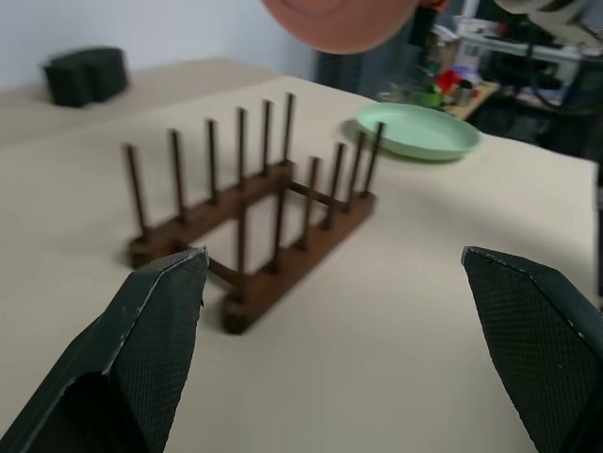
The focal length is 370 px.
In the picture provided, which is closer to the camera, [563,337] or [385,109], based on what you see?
[563,337]

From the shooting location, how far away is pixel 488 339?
0.093 metres

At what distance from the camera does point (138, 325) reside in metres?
0.064

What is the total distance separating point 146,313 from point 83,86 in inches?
22.91

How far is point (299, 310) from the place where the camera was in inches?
10.31

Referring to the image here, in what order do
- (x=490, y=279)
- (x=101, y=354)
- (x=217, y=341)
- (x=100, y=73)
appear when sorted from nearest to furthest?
(x=101, y=354) < (x=490, y=279) < (x=217, y=341) < (x=100, y=73)

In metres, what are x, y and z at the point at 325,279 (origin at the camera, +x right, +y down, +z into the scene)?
(0.020, 0.041, 0.292)

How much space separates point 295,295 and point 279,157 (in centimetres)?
23.1

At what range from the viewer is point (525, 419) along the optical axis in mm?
76

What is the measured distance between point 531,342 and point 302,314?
195 millimetres

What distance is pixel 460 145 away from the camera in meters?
0.576

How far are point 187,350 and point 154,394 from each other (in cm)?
1.8

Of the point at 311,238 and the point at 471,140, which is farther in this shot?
the point at 471,140

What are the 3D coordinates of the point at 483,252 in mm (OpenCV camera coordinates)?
(46, 6, 94)

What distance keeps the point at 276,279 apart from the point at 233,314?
42 millimetres

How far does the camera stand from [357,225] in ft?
1.158

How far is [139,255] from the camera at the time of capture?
10.77 inches

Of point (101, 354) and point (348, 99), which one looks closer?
point (101, 354)

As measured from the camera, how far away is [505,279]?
83 mm

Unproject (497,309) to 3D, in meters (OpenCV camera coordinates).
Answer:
(0.046, 0.019, 0.086)

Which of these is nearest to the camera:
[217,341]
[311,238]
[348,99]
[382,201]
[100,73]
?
[217,341]

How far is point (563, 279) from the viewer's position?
73 mm

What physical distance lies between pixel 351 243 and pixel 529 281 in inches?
10.35
